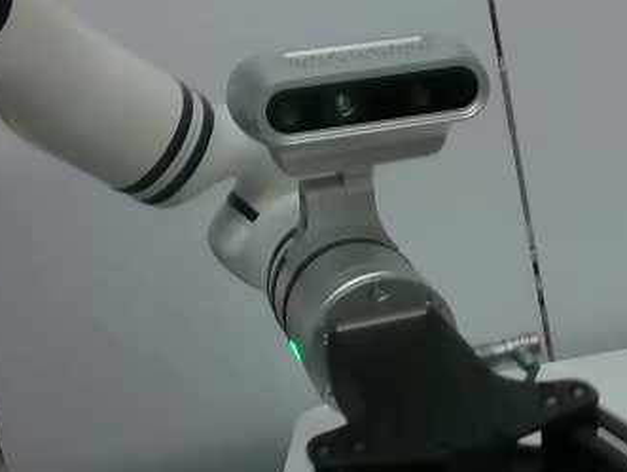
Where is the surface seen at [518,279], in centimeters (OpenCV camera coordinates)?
(15.3, 3.3, 84.7)

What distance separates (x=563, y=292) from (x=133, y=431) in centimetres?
34.1

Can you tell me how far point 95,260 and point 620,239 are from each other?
0.39 metres

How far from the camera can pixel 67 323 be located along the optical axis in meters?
0.87

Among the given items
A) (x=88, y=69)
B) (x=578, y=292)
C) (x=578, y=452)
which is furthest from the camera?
(x=578, y=292)

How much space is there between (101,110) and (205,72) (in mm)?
311

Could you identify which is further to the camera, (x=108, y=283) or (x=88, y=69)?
(x=108, y=283)

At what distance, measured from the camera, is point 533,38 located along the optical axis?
0.81m

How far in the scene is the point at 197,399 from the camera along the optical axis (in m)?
0.87

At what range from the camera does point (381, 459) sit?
1.170 feet

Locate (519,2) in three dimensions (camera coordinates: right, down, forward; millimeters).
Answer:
(146, -165, 803)

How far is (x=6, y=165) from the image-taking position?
0.85m

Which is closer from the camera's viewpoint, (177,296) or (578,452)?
(578,452)

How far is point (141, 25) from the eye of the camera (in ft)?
2.71

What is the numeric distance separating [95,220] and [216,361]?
136mm

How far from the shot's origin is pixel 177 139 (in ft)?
1.81

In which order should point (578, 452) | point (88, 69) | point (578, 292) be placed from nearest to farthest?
point (578, 452), point (88, 69), point (578, 292)

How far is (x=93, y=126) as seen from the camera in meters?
0.53

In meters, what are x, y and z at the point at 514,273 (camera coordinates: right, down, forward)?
(0.150, 0.028, 0.847)

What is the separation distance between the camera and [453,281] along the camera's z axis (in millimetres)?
851

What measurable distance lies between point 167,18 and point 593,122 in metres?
0.31

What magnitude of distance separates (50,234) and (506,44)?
14.06 inches
